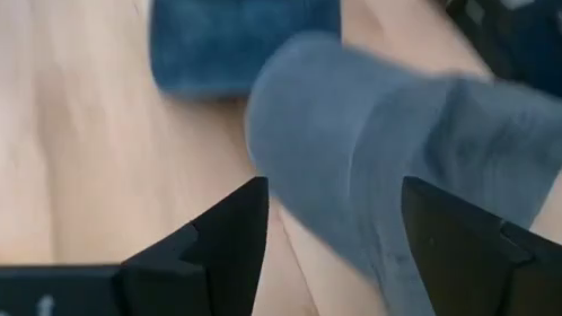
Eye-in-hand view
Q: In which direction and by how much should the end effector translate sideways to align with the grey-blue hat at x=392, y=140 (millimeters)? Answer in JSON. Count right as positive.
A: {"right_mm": 40}
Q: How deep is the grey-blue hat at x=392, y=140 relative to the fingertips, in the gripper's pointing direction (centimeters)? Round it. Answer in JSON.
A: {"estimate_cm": 10}
